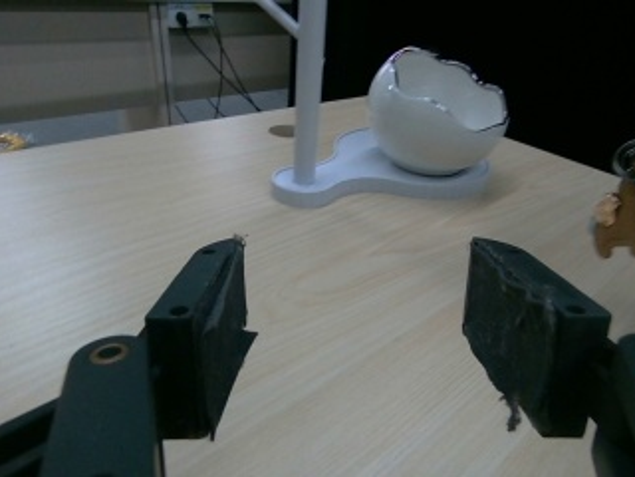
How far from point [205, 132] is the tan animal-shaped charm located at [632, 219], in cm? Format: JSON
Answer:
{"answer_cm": 43.6}
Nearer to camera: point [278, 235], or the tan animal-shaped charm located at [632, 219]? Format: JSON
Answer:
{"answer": "tan animal-shaped charm located at [632, 219]"}
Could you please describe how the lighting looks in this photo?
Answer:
The lighting is fairly dim and soft, with a very dark area in the background at the upper right.
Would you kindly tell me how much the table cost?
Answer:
Sorry, the photo can't show its price.
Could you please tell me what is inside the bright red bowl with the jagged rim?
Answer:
The bowl is white, not red.
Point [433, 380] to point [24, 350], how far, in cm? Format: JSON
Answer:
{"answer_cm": 21.5}
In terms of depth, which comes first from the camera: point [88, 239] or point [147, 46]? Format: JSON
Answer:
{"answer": "point [88, 239]"}
